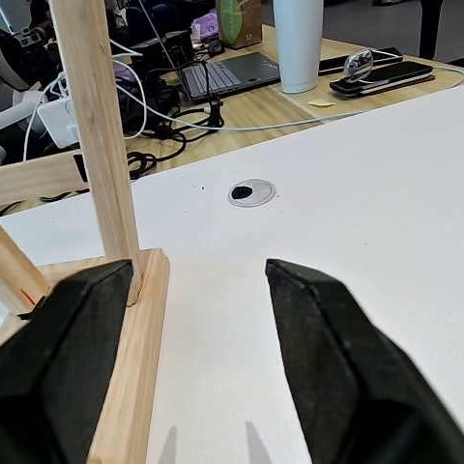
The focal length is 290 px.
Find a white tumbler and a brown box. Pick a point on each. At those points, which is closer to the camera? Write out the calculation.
White tumbler: pixel (298, 16), depth: about 51.1 cm
Brown box: pixel (240, 16), depth: about 102.4 cm
Compare the depths: 51.1 < 102.4
Closer: white tumbler
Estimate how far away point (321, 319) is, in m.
0.06
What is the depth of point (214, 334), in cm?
22.7
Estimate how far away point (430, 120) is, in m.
0.39
